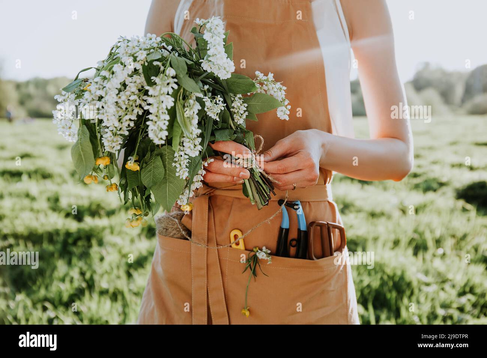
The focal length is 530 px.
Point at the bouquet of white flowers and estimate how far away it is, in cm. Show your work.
Pixel: (165, 116)
Edges: (68, 139), (284, 87)
Apparent span = √((284 - 68)² + (139 - 87)²) = 222 px
Actual span ≈ 35.6 cm
Depth = focal length · actual span / apparent span = 530 · 35.6 / 222 = 85.0 cm
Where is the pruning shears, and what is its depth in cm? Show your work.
Pixel: (285, 233)
Edges: (292, 202), (295, 257)
Apparent span = √((295 - 292)² + (257 - 202)²) = 55 px
Actual span ≈ 10.5 cm
Depth = focal length · actual span / apparent span = 530 · 10.5 / 55 = 101.2 cm
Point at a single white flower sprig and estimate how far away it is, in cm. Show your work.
Pixel: (253, 270)
Edges: (242, 314), (263, 246)
Apparent span = √((263 - 242)² + (314 - 246)²) = 71 px
Actual span ≈ 13.1 cm
Depth = focal length · actual span / apparent span = 530 · 13.1 / 71 = 97.8 cm
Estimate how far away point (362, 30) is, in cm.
103.1
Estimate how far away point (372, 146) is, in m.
1.04
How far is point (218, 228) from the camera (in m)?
1.01
